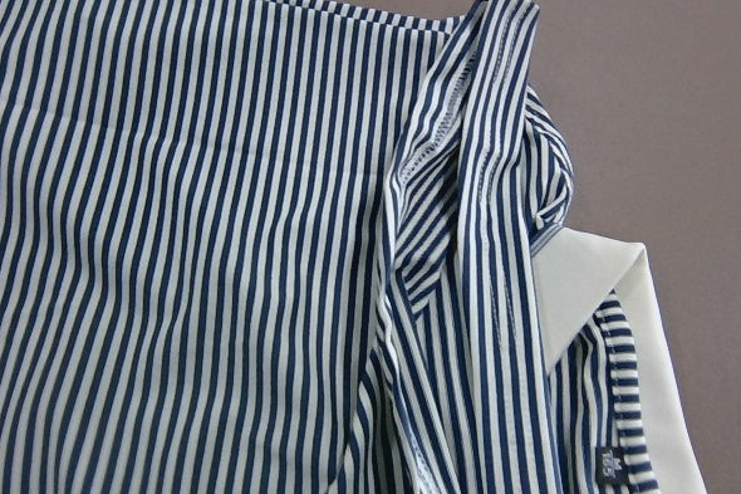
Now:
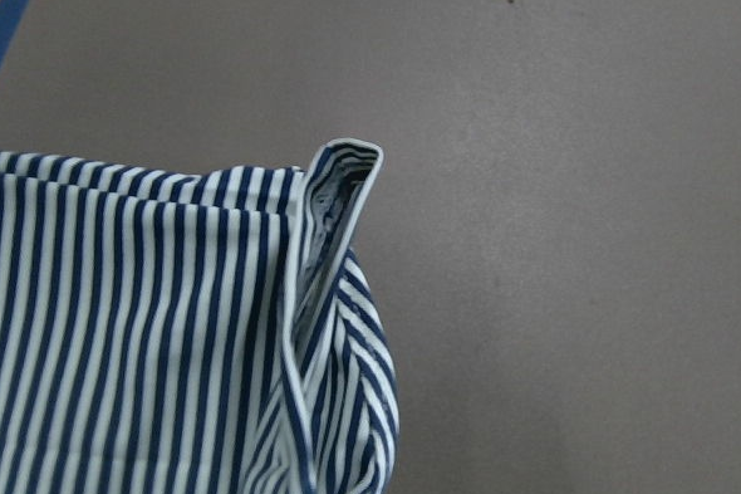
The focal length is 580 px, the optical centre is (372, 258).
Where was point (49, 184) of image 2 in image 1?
[350, 20]
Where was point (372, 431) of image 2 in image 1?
[562, 171]
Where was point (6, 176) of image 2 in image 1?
[322, 15]
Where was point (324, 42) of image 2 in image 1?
out of view
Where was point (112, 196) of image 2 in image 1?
[390, 29]
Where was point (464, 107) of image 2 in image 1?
[588, 0]
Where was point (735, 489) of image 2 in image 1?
out of view
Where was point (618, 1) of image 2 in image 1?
out of view
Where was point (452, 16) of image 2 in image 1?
out of view
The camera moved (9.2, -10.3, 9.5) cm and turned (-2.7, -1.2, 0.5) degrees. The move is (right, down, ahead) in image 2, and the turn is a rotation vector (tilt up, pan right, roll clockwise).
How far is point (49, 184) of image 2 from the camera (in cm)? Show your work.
Match in image 1: (350, 20)
Lens distortion: small
Without the rotation = (350, 20) rotated by (2.7, 1.2, -0.5) degrees = (360, -12)
Shift in x = 360 − 49 = 311 px
Pixels from centre = 360 − 372 = -12 px
Depth = (focal length × move right − pixels from centre × move ahead) ÷ shift = (580 × 9.2 − (-12) × 9.5) ÷ 311 = (5336 − (-114)) ÷ 311 = 5450 ÷ 311 = 17.5 cm
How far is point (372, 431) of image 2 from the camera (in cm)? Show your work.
Match in image 1: (562, 171)
Lens distortion: small
Without the rotation = (562, 171) rotated by (2.7, 1.2, -0.5) degrees = (576, 140)
Shift in y = 140 − 431 = -291 px
Pixels from centre = 140 − 258 = -118 px
Depth = (focal length × move down − pixels from centre × move ahead) ÷ shift = (580 × (-10.3) − (-118) × 9.5) ÷ (-291) = (-5974 − (-1121)) ÷ (-291) = -4853 ÷ (-291) = 16.7 cm
